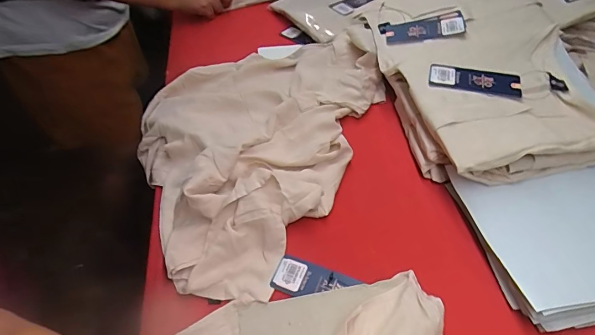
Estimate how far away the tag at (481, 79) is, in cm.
54.4
